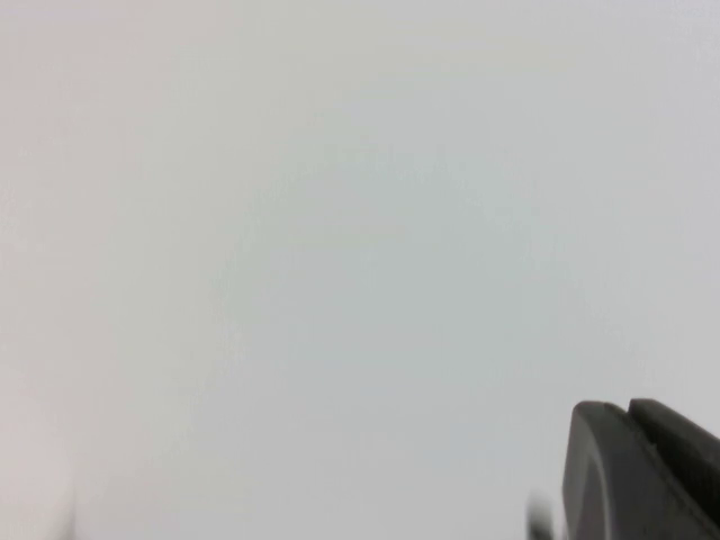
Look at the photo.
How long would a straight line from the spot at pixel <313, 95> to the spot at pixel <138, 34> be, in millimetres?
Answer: 134
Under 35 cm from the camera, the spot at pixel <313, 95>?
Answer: Nope.
